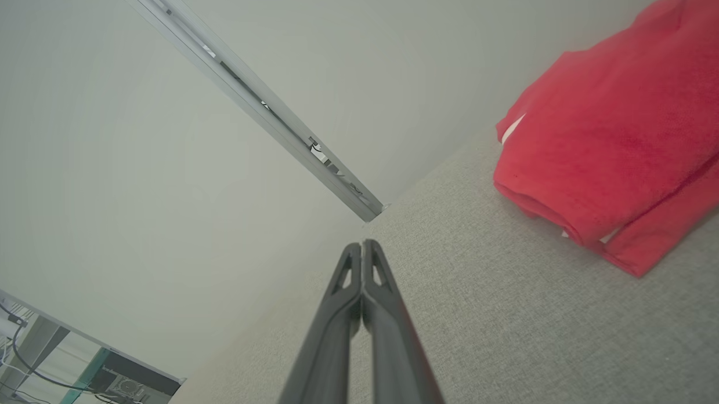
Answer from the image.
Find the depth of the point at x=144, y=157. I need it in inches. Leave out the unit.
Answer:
22.0
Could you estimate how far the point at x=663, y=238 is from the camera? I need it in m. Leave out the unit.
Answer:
0.149
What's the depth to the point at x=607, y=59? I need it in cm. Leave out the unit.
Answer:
21.3
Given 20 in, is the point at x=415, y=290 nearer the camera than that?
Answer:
yes
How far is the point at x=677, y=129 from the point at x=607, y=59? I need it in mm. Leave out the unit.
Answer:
90
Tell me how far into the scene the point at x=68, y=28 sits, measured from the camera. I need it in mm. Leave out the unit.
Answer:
434
